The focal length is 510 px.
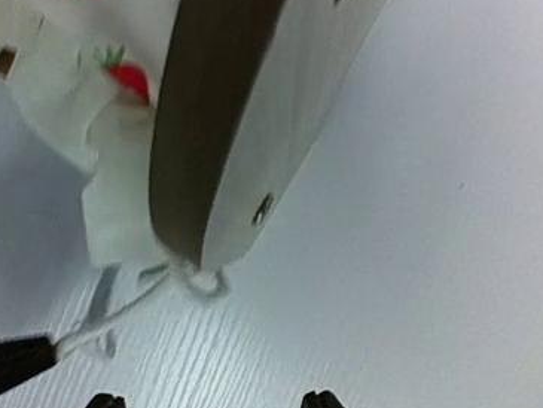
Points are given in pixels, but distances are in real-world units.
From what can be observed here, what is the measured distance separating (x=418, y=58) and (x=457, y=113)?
0.128 feet

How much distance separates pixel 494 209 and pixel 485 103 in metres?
0.06

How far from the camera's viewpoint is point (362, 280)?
0.28m

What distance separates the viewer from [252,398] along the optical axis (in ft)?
0.90

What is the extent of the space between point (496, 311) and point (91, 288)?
234mm

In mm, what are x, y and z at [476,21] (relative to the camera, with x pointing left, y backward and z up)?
(-128, -283, 108)

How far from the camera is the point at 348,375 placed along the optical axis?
0.28 meters

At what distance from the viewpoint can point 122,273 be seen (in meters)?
0.27

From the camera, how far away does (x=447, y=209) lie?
28.1cm

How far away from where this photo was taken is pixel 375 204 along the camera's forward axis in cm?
27.8

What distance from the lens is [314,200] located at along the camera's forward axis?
27.6 centimetres

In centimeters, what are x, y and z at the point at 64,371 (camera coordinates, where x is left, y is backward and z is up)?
(11.7, -26.8, -9.9)

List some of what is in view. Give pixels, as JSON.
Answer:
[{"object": "rounded paw-print headboard", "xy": [305, 52]}]

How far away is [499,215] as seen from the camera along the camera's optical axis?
0.927 ft

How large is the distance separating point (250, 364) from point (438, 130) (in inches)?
6.58
